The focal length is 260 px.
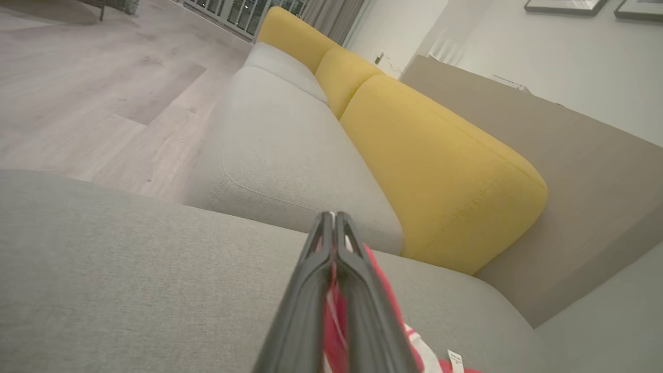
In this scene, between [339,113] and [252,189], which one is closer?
[252,189]

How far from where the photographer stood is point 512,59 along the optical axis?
1397 mm

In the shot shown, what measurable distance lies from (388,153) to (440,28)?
4.027 feet

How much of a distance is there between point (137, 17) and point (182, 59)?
80.6 cm

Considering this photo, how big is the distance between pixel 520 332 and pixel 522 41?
1.53 metres

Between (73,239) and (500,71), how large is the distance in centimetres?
185.5

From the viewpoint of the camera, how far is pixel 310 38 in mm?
2552

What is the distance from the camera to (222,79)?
2.08m

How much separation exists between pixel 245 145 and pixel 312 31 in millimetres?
2438

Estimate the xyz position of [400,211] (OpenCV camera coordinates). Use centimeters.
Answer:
(23.1, 8.6, 85.5)

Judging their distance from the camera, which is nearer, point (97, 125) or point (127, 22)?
point (97, 125)

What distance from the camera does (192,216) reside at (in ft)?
1.16

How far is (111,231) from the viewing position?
26.6 cm

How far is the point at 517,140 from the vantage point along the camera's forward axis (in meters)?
0.93

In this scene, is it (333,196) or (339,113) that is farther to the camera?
(339,113)

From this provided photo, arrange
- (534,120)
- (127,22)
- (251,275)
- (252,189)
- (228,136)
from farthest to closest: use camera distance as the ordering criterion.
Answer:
(127,22), (534,120), (228,136), (252,189), (251,275)

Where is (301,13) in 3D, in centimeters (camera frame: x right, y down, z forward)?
(-38.2, -222.3, 332.4)

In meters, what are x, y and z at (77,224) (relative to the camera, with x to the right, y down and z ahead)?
(-0.266, 0.040, 0.253)

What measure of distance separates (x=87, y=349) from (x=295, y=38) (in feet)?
9.34

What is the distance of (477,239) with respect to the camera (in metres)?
0.74

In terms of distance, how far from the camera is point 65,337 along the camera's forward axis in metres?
0.17

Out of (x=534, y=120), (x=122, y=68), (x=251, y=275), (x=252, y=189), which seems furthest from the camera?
(x=122, y=68)

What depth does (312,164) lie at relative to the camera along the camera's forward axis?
694mm
